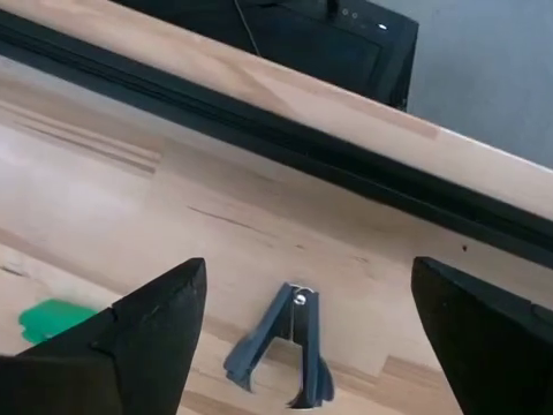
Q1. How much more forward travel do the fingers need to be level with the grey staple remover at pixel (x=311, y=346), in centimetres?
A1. 5.1 centimetres

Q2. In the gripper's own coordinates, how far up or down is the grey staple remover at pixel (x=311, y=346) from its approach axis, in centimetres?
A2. down by 7.1 centimetres

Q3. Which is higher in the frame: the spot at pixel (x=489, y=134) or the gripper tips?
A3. the spot at pixel (x=489, y=134)

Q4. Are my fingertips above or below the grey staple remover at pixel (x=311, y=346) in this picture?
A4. above

